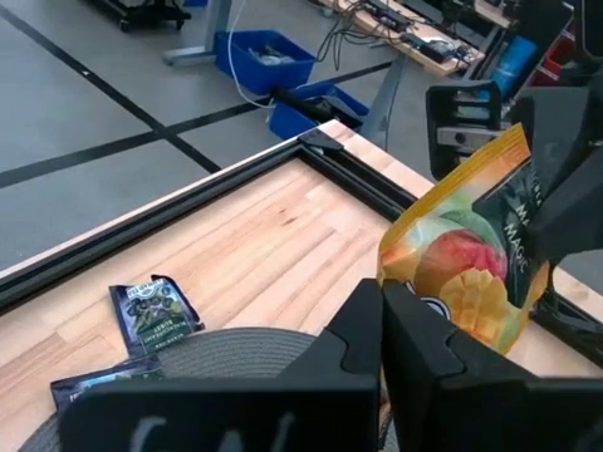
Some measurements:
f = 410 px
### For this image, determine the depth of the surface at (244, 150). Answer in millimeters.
Estimated at 2141 millimeters.

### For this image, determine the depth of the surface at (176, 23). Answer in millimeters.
Estimated at 2967 millimeters.

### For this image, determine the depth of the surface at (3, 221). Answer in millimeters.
Estimated at 1417 millimeters.

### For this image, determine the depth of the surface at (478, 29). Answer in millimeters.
Estimated at 3667 millimeters.

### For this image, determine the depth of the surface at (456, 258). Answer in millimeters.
Estimated at 114 millimeters.

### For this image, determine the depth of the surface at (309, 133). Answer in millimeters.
Estimated at 689 millimeters.

